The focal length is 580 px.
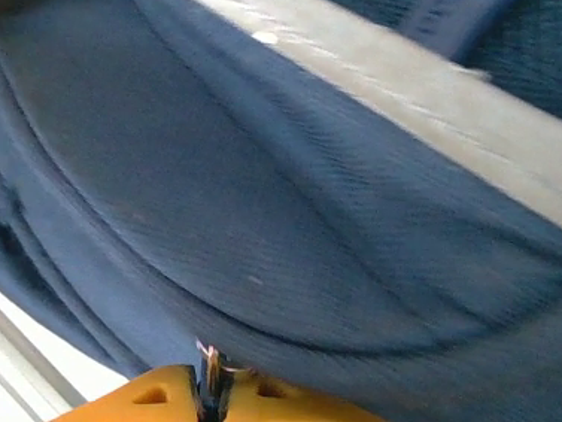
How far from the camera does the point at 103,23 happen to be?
0.11m

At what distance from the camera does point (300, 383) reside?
0.08 metres

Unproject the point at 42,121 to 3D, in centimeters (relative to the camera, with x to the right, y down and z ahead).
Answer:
(-4.3, -1.6, 10.1)

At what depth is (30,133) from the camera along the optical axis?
0.337 feet

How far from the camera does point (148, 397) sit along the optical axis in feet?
0.26

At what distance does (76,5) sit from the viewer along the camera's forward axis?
110 millimetres

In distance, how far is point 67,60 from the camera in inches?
4.19

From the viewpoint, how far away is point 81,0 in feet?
0.36

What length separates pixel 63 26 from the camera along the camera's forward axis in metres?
0.11

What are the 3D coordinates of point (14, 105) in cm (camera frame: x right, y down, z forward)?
(-5.0, -2.0, 10.5)

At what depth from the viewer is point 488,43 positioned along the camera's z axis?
0.09 meters

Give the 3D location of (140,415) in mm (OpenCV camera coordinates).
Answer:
(-18, 26, 73)
